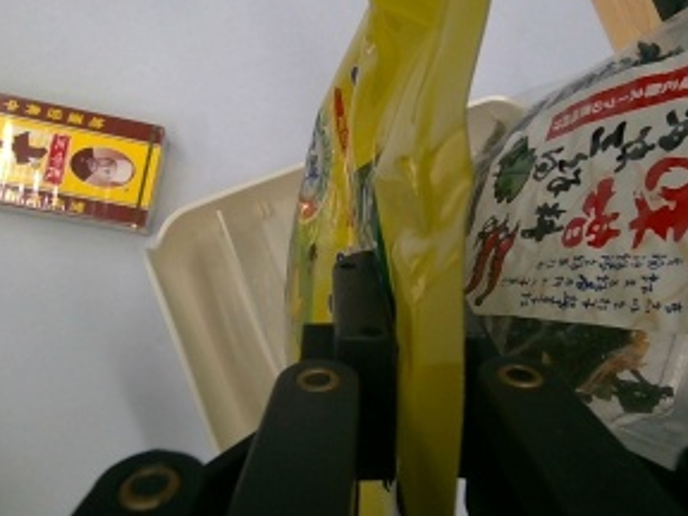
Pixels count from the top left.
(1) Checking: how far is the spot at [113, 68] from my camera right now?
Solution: 0.309 metres.
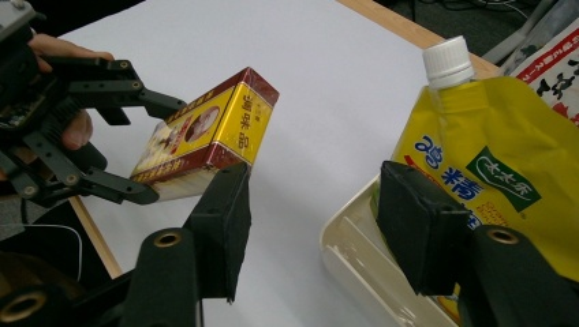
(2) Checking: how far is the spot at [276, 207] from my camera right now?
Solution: 0.335 metres.
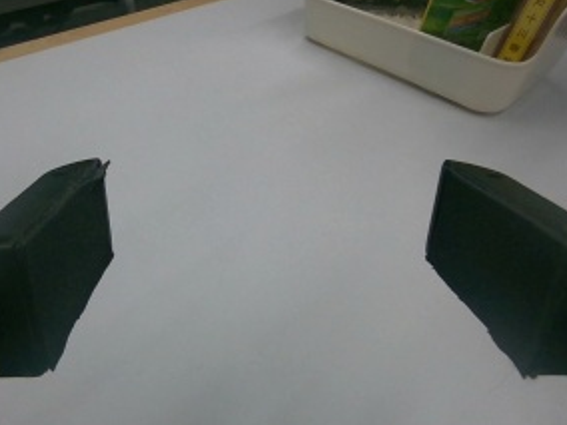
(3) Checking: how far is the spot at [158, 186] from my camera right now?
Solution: 0.278 metres.
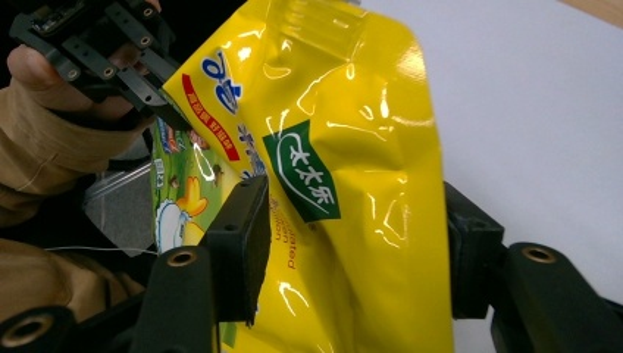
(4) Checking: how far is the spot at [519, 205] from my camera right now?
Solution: 0.264 metres.
